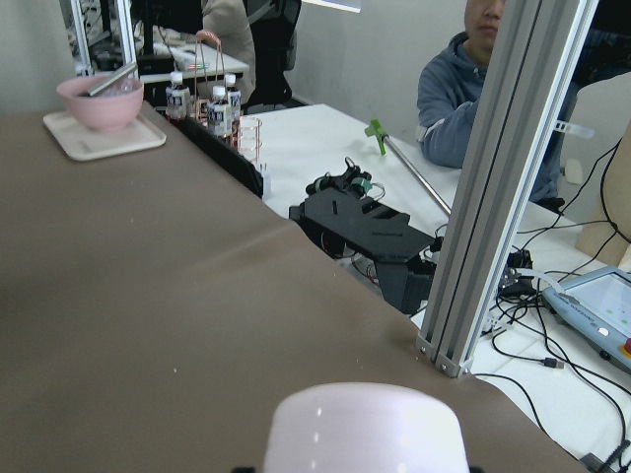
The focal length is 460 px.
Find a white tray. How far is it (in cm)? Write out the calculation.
Location: (84, 143)
Opposite edges: (53, 135), (164, 141)
Span in the image = sqrt((164 - 53)**2 + (141 - 135)**2) = 111 px
True span ~ 28.9 cm
Depth = focal length * true span / span in the image = 460 * 28.9 / 111 = 119.8 cm
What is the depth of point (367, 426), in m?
0.121
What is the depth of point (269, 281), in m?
0.716
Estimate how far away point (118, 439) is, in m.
0.473
